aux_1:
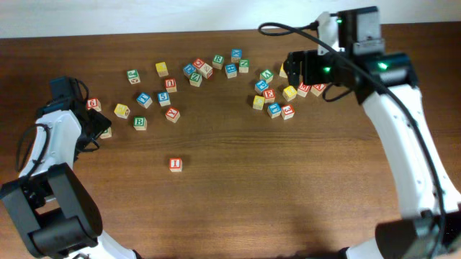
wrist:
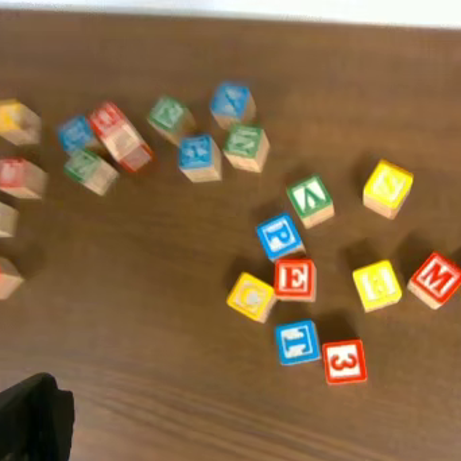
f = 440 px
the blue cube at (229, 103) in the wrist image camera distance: 407 mm
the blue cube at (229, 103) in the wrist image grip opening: 40 mm
